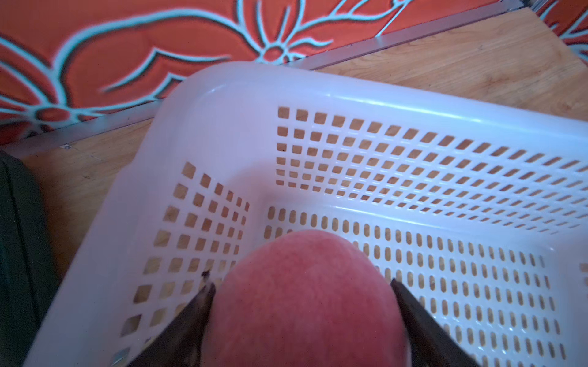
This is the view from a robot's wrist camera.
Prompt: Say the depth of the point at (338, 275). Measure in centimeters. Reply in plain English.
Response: 6.9 cm or so.

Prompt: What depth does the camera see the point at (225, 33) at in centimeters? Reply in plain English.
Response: Somewhere near 20.3 cm.

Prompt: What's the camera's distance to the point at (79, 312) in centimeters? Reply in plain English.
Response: About 6.8 cm from the camera.

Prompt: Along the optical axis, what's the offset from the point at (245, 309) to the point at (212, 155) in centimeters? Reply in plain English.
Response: 4.9 cm farther.

